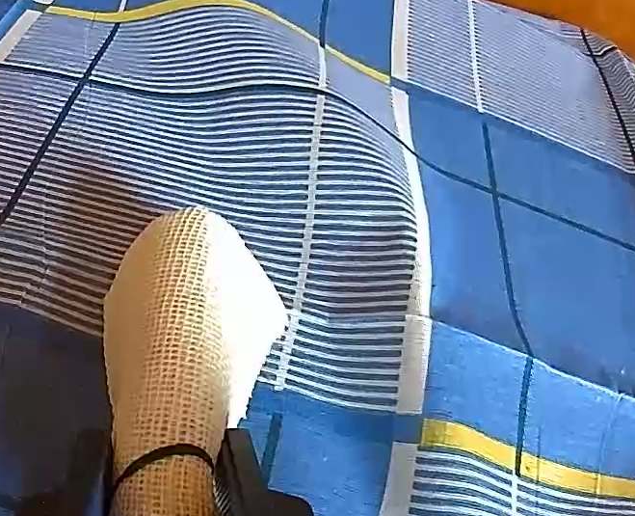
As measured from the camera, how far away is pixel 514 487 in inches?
6.08

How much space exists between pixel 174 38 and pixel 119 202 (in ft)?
0.278

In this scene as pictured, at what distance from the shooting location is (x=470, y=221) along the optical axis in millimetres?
214

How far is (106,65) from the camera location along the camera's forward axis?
0.712ft

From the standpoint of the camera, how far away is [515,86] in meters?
0.281

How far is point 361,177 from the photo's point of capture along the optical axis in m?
0.190

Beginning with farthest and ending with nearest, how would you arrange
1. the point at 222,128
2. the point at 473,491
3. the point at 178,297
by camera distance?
the point at 222,128 → the point at 473,491 → the point at 178,297

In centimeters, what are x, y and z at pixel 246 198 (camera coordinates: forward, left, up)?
(19.1, 2.3, 1.9)

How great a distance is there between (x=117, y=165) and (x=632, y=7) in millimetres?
362

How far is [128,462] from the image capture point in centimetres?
10.3

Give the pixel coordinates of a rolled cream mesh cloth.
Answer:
[175, 385]

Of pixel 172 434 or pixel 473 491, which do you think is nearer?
pixel 172 434

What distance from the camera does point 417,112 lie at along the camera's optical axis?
0.243 metres

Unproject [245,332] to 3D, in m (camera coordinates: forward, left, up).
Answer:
(0.134, 0.016, -0.017)

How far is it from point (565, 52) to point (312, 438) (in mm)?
280

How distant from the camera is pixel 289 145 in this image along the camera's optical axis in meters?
0.196

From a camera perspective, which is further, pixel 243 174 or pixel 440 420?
pixel 243 174

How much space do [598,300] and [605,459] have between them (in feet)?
0.210
